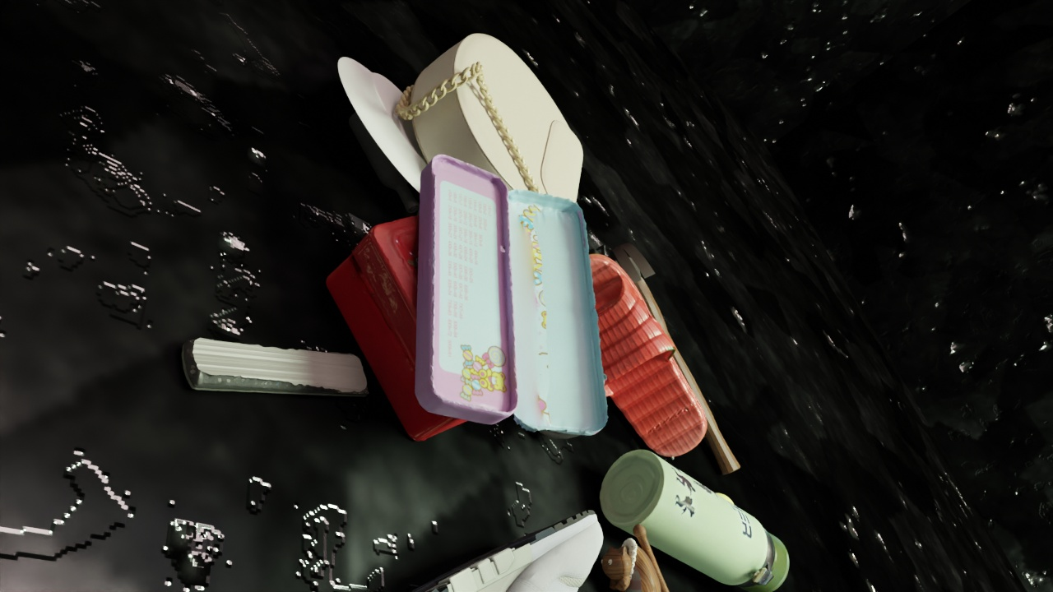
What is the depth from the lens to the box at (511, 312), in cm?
57.2
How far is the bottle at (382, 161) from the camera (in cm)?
73.7
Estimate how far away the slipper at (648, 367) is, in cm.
81.1
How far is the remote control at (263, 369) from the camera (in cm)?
50.1
